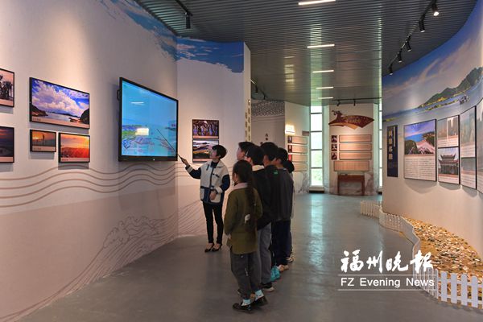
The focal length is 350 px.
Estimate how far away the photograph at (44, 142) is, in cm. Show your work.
Endpoints: (29, 140), (56, 140)
Physical size ≈ 25.4 cm
Size in pixels = 56 - 29 = 27 px
Distance = focal length · physical size / size in pixels = 350 · 25.4 / 27 = 329.3 cm
